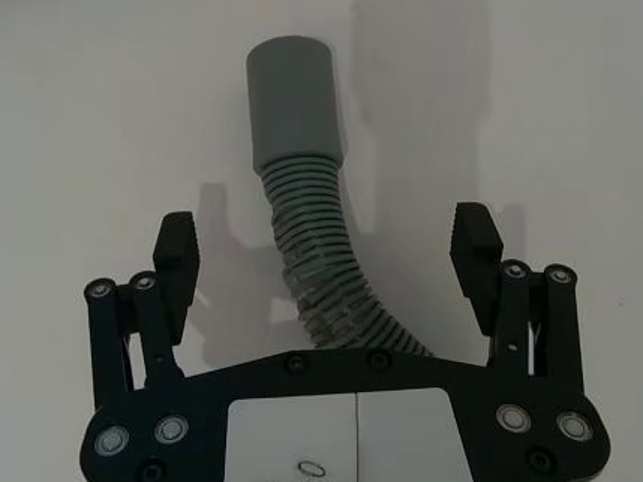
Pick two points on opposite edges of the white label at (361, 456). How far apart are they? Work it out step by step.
Actual size ≈ 4.0 cm
Opposite edges: (227, 456), (465, 456)
Size in the image = 465 - 227 = 238 px
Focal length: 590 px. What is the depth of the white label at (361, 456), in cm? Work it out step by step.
Depth = focal length × actual size / size in the image = 590 × 4.0 / 238 = 9.9 cm
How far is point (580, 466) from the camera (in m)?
0.096
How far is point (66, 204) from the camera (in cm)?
20.2
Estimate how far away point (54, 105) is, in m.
0.211
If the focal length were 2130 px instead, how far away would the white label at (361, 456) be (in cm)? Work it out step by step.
Depth = focal length × actual size / size in the image = 2130 × 4.0 / 238 = 35.8 cm
